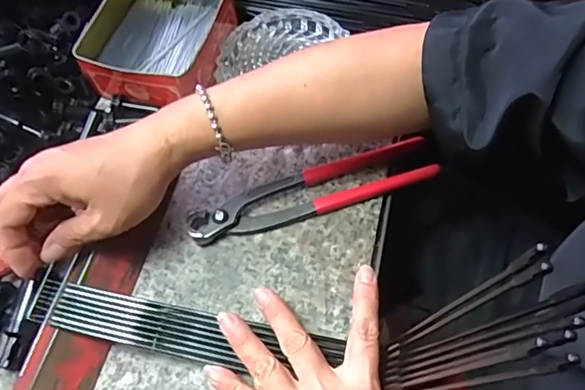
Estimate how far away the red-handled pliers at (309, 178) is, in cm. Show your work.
Edges: (195, 241), (436, 166)
Physical span across the line of sight ~ 19.9 cm
Span in the image = sqrt((436 - 195)**2 + (241 - 166)**2) = 252 px
Focal length ~ 500 px
Distance from the camera = focal length * physical span / span in the image = 500 * 19.9 / 252 = 39.5 cm
